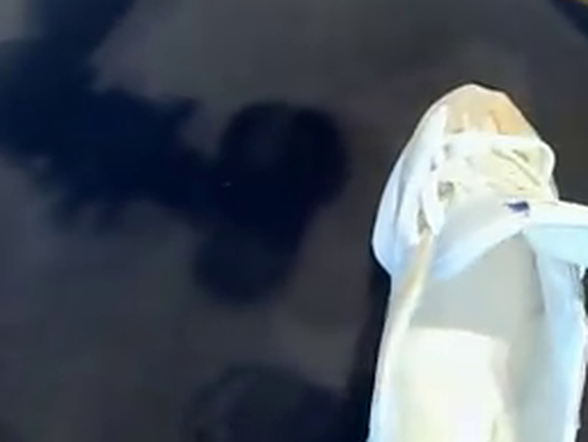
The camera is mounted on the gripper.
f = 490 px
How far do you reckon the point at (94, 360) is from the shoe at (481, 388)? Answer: 0.233 m.
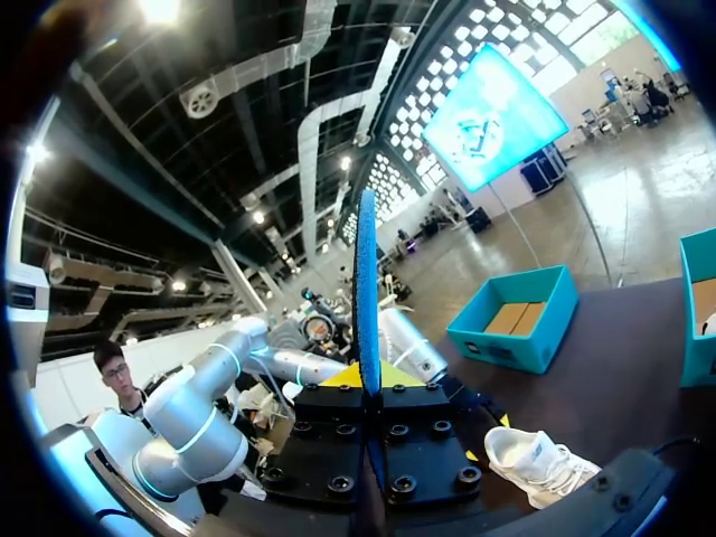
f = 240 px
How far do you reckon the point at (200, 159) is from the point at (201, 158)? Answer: 0.038 m.
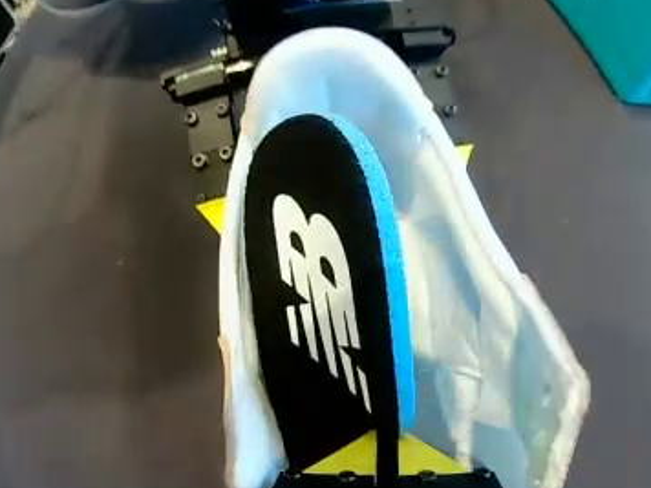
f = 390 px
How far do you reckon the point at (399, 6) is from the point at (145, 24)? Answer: 0.279 m.
